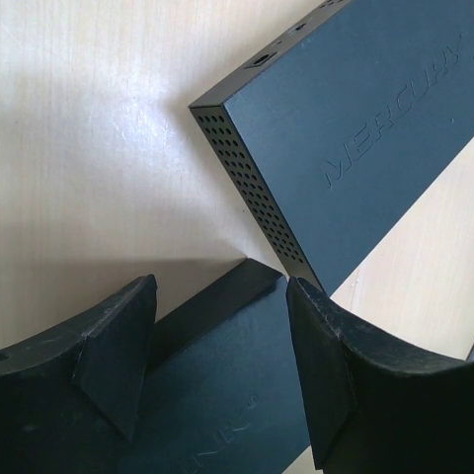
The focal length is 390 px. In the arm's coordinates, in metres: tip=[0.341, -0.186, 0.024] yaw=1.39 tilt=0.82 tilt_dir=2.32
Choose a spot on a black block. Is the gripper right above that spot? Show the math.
Black block: at (330, 130)
Spot straight below the gripper: (202, 273)
Error right in the image ~ 0.044 m
Error up in the image ~ 0.057 m
Image right, in the arm's axes = (cos(yaw), sin(yaw)) = (cos(1.39), sin(1.39)) = (0.180, 0.984)
Image up, in the arm's axes = (-sin(yaw), cos(yaw)) = (-0.984, 0.180)
Move = error right * image right + error up * image up = 0.044 * (0.180, 0.984) + 0.057 * (-0.984, 0.180) = (-0.048, 0.054) m
Target = tip + move = (0.341, -0.186) + (-0.048, 0.054) = (0.293, -0.132) m
Distance to move = sqrt((-0.048)**2 + 0.054**2) = 0.072 m
Lined up (within 0.02 m)? 0.072 >= 0.02, so no
